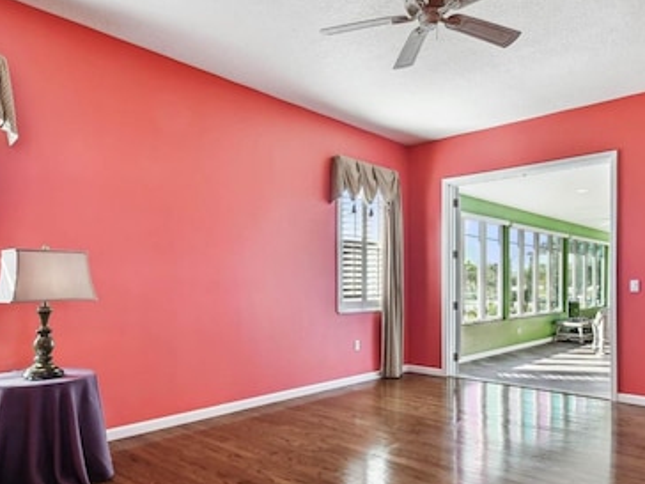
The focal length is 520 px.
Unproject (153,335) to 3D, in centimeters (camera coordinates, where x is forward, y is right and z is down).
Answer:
(413, -133, 75)

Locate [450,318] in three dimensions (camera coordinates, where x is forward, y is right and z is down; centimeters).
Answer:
(630, 160, 95)

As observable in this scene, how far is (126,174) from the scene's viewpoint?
406cm

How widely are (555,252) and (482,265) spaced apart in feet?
11.9

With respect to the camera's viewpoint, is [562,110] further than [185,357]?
Yes

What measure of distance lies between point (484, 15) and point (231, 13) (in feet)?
5.61

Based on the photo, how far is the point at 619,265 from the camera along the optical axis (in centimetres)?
495

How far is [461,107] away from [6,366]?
14.9 ft

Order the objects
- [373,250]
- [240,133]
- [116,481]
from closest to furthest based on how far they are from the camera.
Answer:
[116,481]
[240,133]
[373,250]

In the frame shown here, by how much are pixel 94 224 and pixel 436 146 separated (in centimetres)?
427

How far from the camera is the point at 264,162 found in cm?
513

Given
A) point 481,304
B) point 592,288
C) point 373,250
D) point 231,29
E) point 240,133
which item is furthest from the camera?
point 592,288

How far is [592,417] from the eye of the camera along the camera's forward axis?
4.33 metres

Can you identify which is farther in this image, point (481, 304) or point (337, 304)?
point (481, 304)

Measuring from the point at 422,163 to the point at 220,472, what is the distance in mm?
4707

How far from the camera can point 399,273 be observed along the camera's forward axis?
6307 millimetres

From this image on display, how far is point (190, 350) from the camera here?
4.37 meters

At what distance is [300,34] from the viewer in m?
3.92

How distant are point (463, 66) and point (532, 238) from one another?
677cm

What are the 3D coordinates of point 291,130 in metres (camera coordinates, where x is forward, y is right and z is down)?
(5.42, -0.30, -1.13)

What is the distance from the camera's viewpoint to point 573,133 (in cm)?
535

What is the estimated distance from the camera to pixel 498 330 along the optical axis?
8693mm
